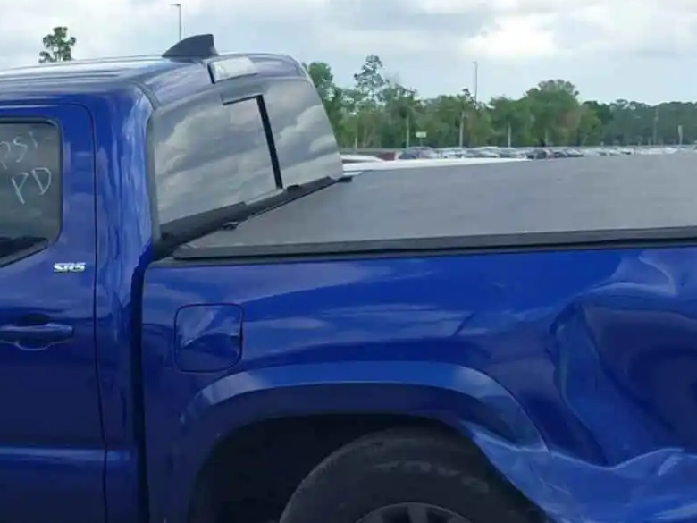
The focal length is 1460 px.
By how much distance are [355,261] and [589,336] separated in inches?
26.3

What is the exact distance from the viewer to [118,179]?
4.47 m

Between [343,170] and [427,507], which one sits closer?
[427,507]

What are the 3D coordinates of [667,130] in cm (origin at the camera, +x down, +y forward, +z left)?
(-299, 3497, -723)

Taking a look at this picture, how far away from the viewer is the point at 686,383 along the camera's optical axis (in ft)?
12.5

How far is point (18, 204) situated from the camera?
4594mm

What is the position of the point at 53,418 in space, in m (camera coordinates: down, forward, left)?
(0.49, 4.46, 0.92)

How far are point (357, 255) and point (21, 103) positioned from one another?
1.31 m

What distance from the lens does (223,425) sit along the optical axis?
4209mm

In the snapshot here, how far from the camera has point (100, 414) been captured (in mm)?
4404

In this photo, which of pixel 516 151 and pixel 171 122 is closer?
pixel 171 122

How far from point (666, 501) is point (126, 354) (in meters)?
1.58

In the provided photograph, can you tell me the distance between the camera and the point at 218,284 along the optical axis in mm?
4219

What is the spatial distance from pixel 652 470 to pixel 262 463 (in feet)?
4.10

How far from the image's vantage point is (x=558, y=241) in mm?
3915

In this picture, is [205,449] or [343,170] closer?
[205,449]

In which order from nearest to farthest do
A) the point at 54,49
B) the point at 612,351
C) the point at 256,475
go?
the point at 612,351 → the point at 256,475 → the point at 54,49

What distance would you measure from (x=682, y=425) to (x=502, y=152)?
88.0 feet

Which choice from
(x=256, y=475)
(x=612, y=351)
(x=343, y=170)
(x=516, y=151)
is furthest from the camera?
(x=516, y=151)

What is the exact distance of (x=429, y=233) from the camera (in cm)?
424

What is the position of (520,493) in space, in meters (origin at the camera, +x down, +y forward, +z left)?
(0.62, 3.95, -0.45)

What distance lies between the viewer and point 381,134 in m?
54.5

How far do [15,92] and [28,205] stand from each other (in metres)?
0.41
